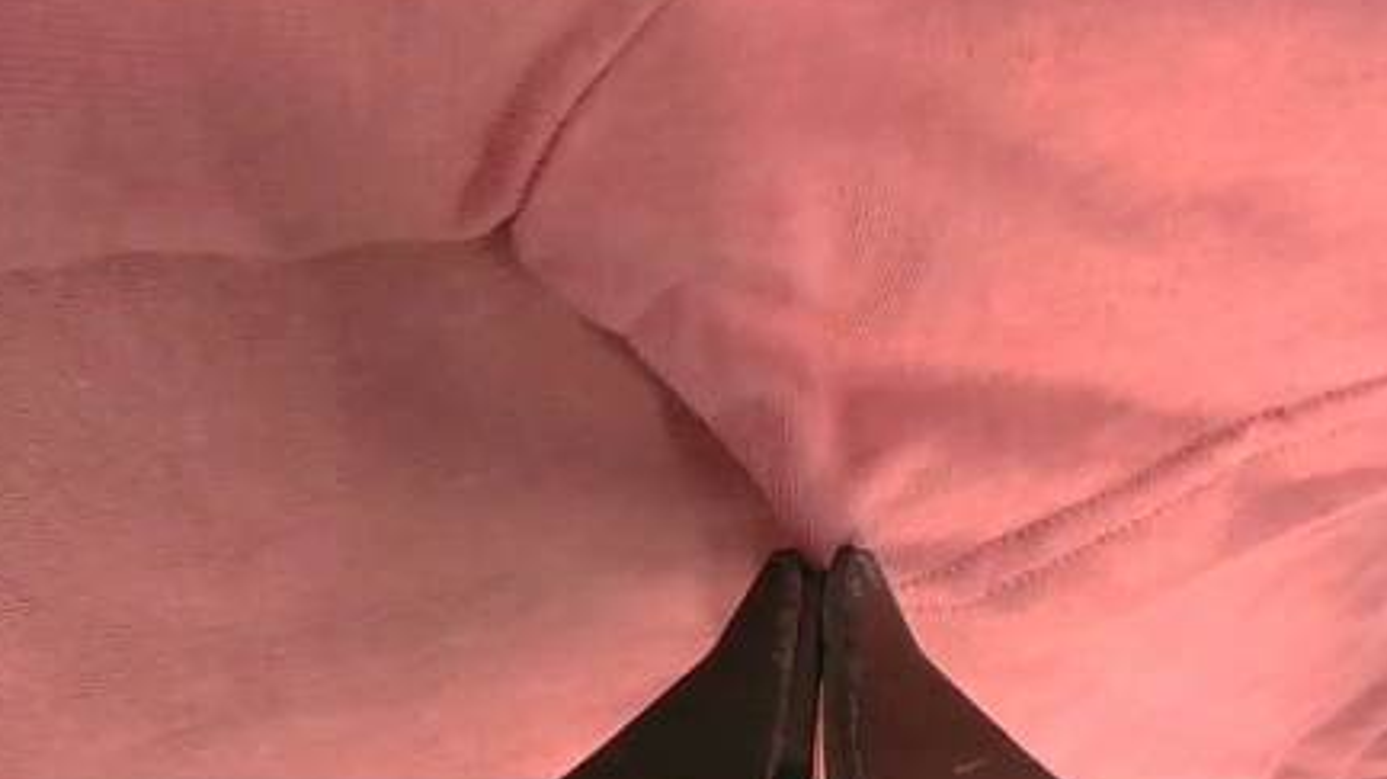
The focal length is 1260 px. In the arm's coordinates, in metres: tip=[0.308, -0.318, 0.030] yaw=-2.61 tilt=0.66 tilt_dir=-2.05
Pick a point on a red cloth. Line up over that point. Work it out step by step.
Red cloth: pixel (437, 145)
Spot straight below the gripper: (776, 536)
Error right in the image ≈ -0.035 m
Error up in the image ≈ 0.057 m
Image right, in the arm's axes = (cos(yaw), sin(yaw)) = (cos(-2.61), sin(-2.61)) = (-0.862, -0.507)
Image up, in the arm's axes = (-sin(yaw), cos(yaw)) = (0.507, -0.862)
Move = error right × image right + error up × image up = -0.035 × (-0.862, -0.507) + 0.057 × (0.507, -0.862) = (0.059, -0.031) m
New position = tip + move = (0.308, -0.318) + (0.059, -0.031) = (0.367, -0.349) m
Distance to move = √(0.059² + (-0.031)²) = 0.067 m
Lined up before moving (within 0.02 m)? 0.067 ≥ 0.02, so no
